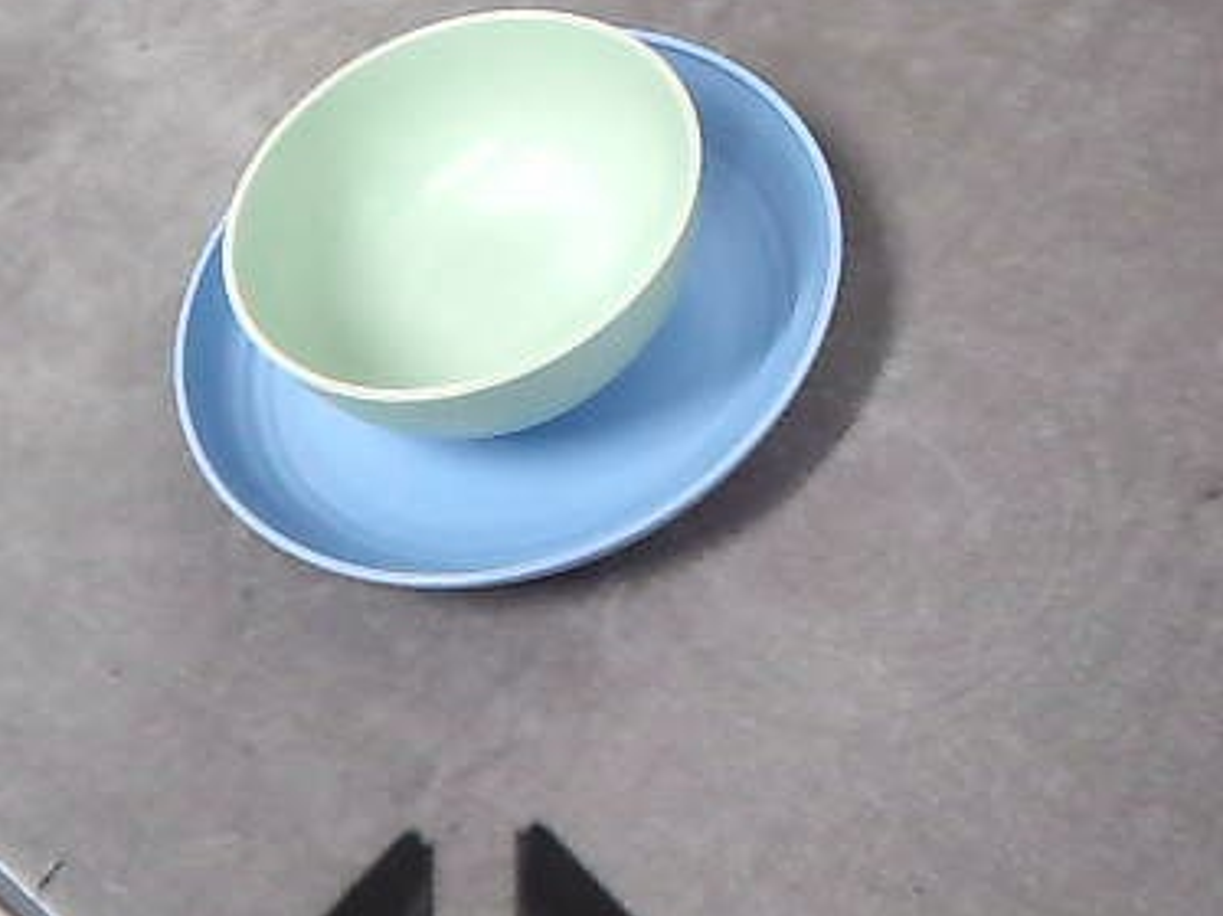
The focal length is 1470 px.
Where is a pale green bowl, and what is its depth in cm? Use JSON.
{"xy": [452, 243], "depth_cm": 45.2}
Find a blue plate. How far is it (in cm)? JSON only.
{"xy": [380, 505], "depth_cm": 41.8}
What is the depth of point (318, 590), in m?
0.418
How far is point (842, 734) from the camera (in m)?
0.354
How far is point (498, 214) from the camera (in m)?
0.450
